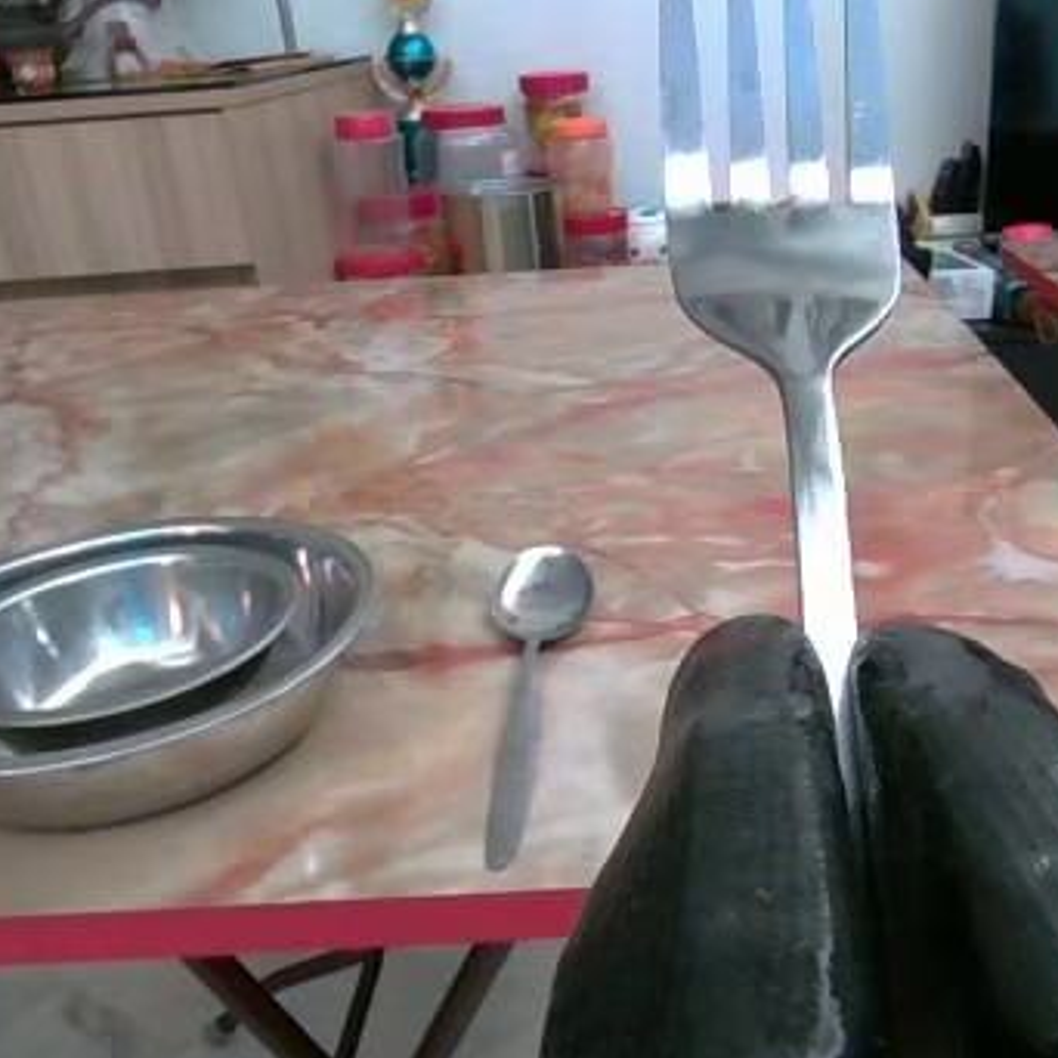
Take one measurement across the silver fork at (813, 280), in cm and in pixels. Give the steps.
Physical size ~ 2.3 cm
Endpoints: (675, 291), (897, 274)
Apparent size = sqrt((897 - 675)**2 + (291 - 274)**2) = 223 px
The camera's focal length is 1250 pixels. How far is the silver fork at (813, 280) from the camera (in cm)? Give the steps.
Distance = focal length * physical size / apparent size = 1250 * 2.3 / 223 = 12.9 cm
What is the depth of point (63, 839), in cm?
38.4
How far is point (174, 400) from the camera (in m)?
0.825
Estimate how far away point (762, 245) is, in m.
0.130
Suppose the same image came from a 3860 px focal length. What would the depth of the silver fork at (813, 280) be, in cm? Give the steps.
Distance = focal length * physical size / apparent size = 3860 * 2.3 / 223 = 39.8 cm
